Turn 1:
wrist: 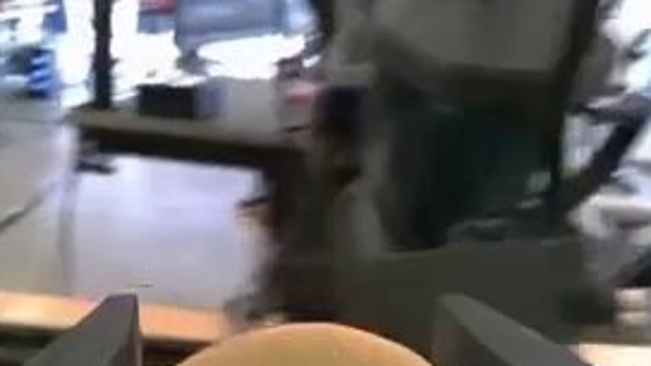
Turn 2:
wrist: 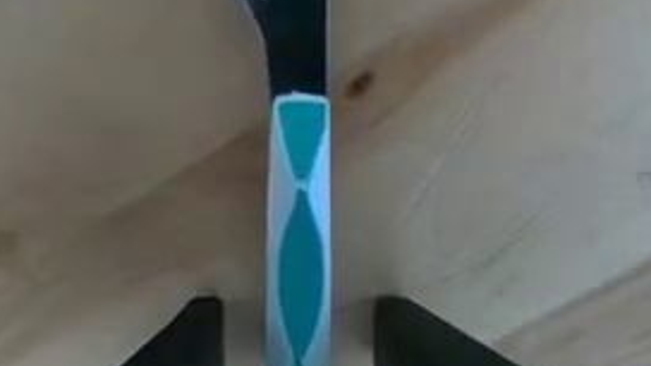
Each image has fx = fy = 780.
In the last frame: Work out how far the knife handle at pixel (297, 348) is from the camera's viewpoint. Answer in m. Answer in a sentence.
I'd estimate 0.101 m.
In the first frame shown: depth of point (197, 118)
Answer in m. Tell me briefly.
Roughly 1.175 m from the viewpoint.
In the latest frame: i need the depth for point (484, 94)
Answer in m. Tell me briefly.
Somewhere near 0.095 m.
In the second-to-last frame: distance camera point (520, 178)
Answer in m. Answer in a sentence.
I'd say 0.228 m.
